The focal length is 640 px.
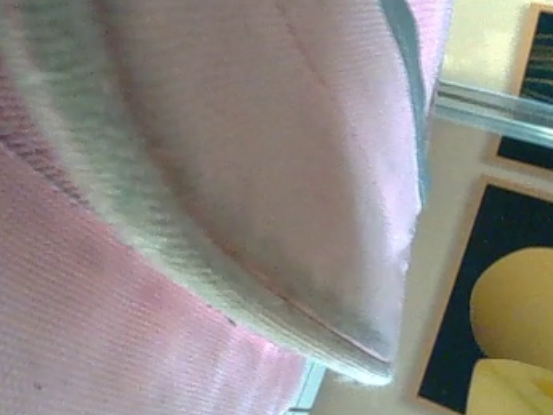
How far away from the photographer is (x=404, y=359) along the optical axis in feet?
2.820

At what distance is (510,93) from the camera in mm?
899

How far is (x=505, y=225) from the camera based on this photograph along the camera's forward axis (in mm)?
890

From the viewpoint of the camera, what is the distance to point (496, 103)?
915 millimetres

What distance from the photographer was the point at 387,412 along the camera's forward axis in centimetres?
84.5

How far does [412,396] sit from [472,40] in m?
0.464

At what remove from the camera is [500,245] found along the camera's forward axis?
884 mm

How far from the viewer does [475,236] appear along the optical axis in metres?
0.893

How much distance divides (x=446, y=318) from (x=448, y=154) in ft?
0.766

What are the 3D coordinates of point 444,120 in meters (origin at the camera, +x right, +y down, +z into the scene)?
(0.249, -0.129, 0.948)

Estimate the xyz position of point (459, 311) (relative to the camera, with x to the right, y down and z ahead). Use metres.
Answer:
(0.241, 0.137, 0.868)

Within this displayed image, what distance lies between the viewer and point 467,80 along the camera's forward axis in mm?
908

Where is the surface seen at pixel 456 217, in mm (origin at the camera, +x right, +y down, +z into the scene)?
(250, 12, 904)

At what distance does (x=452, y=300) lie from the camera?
2.864 feet
